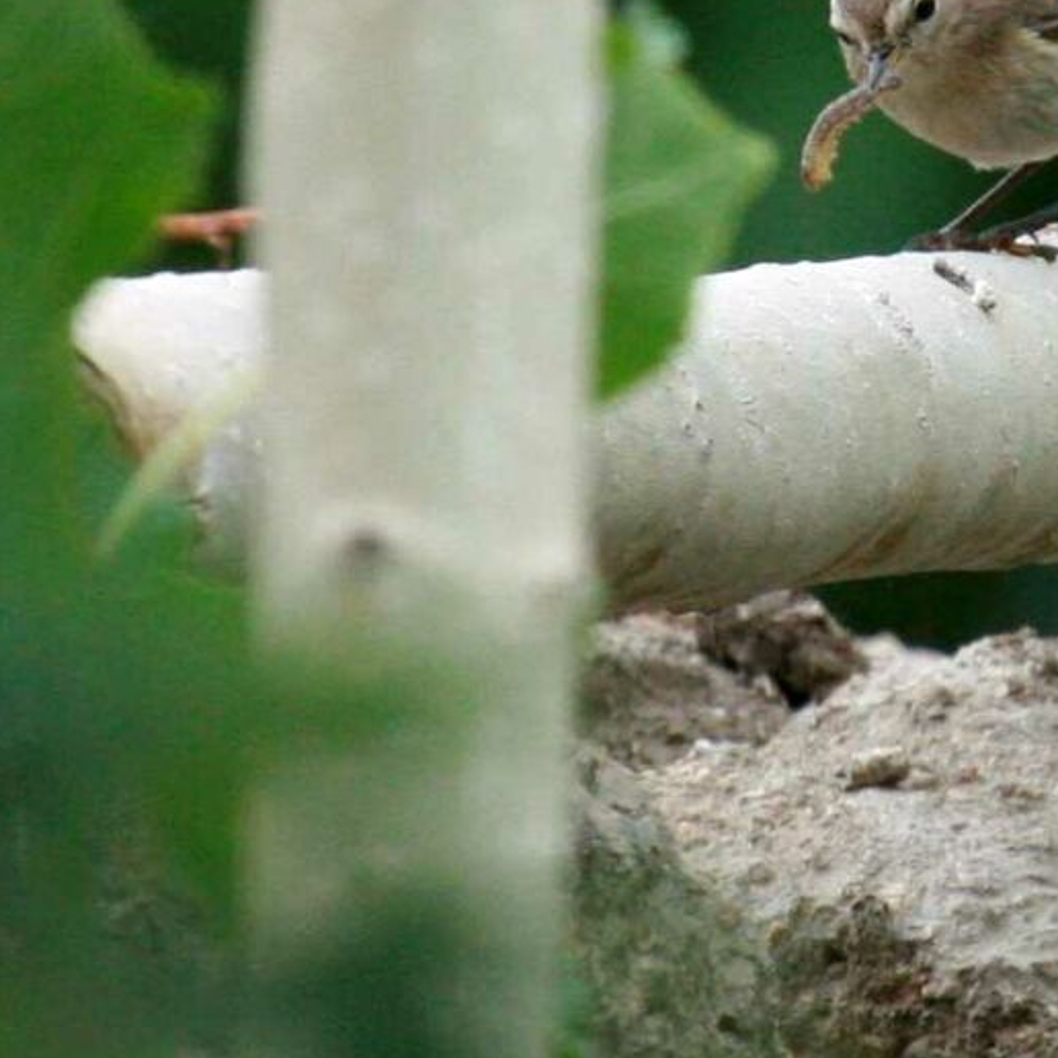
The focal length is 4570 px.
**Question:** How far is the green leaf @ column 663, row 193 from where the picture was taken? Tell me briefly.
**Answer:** Somewhere near 75 cm.

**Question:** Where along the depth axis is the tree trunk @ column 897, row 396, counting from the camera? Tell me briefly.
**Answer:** 110 cm.

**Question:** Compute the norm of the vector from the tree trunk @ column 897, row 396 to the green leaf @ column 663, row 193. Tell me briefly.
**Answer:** Close to 36 cm.

